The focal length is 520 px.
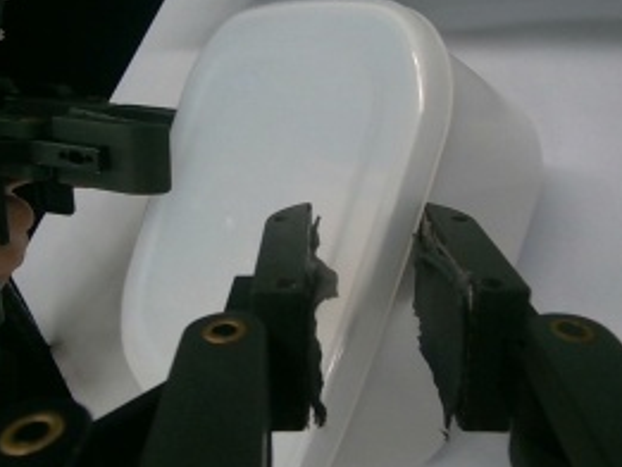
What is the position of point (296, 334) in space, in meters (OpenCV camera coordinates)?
(-0.002, 0.014, 0.073)

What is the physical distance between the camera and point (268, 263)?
0.081m

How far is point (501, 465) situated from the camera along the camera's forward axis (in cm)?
14.5

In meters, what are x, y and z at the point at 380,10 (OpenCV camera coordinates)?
(0.016, -0.051, 0.116)

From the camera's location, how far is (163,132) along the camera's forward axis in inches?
6.56

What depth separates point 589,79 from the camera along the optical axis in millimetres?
165

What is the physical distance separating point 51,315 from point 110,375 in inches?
4.72

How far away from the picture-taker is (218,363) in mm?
62

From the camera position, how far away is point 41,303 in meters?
0.415

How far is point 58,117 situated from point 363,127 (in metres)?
0.113

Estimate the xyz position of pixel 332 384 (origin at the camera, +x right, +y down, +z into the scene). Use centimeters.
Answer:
(0.5, 3.2, 10.9)

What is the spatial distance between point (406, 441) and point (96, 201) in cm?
34.8

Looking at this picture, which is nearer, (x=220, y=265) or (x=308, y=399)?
(x=308, y=399)

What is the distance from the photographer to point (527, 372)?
0.067m

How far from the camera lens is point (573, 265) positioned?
15.0 centimetres

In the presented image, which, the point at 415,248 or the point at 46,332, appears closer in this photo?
the point at 415,248

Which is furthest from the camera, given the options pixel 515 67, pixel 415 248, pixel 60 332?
pixel 60 332

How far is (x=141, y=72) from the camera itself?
455mm

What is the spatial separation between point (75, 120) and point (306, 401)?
0.445ft

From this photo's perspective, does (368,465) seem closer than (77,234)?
Yes

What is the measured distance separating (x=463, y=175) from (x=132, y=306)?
0.129 m

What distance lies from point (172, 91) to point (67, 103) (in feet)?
0.656

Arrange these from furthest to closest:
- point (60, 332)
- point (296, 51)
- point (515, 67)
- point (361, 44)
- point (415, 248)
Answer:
point (60, 332) > point (515, 67) > point (296, 51) > point (361, 44) > point (415, 248)
